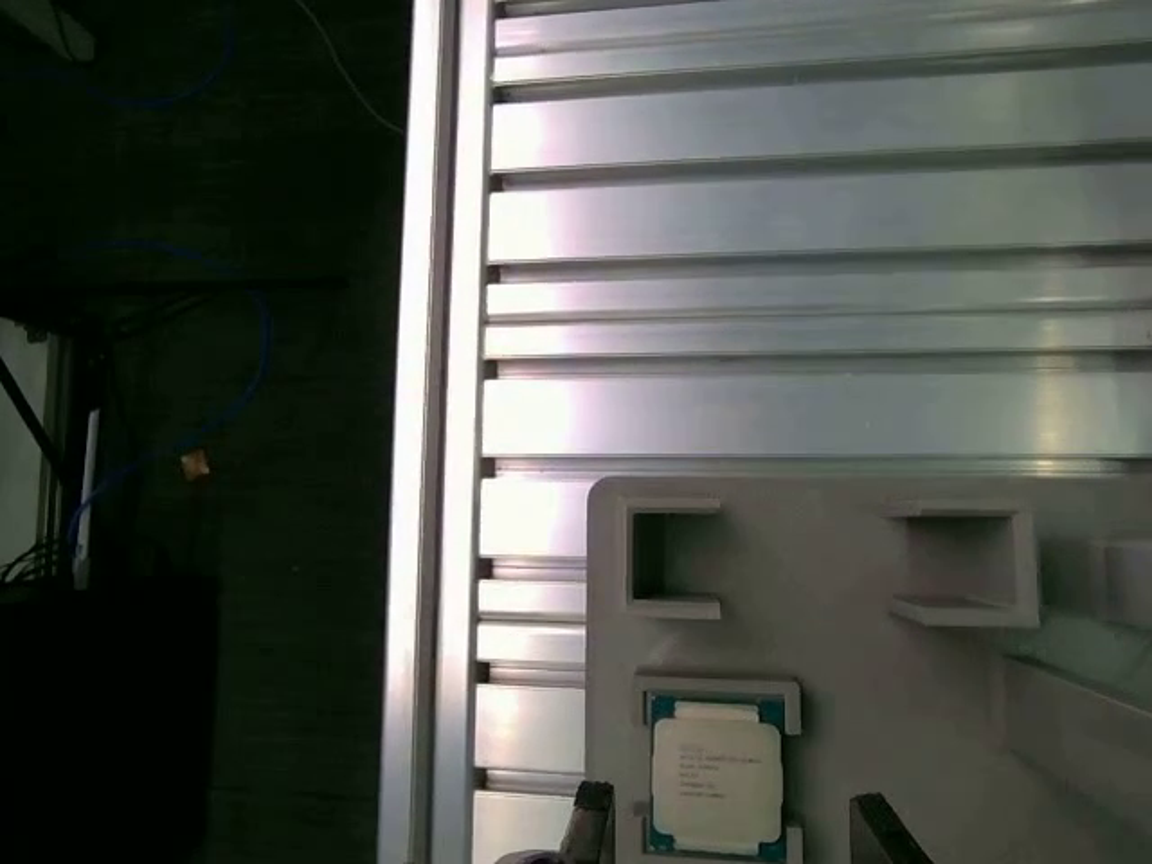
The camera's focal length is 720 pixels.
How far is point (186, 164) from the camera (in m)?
1.23
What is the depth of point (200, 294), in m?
1.21
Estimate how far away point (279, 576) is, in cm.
116.3
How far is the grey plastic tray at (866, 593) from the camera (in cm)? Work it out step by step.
True span: about 16.7 cm
Opposite edges: (589, 670), (1057, 670)
Span in the image = 1057 - 589 = 468 px
Depth = focal length * true span / span in the image = 720 * 16.7 / 468 = 25.7 cm
